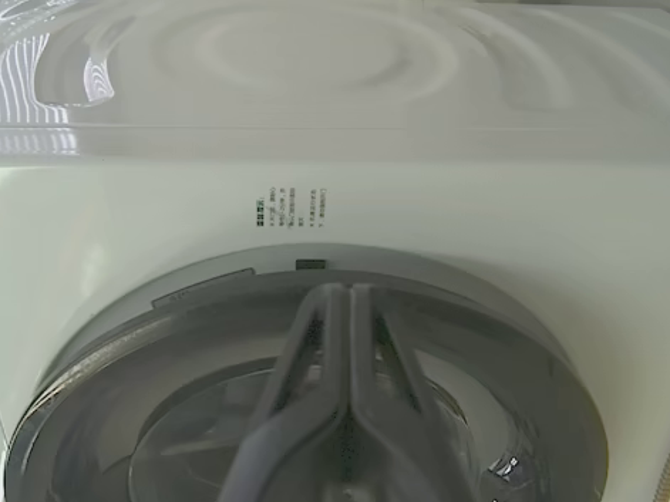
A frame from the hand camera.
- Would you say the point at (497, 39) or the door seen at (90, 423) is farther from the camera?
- the point at (497, 39)
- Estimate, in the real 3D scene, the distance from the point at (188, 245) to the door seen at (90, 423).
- around 15.3 centimeters
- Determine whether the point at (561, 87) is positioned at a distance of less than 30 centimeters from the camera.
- no
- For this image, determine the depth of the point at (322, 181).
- around 46.0 centimeters
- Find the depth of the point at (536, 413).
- around 52.7 centimeters
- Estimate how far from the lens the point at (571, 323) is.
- around 53.8 centimeters
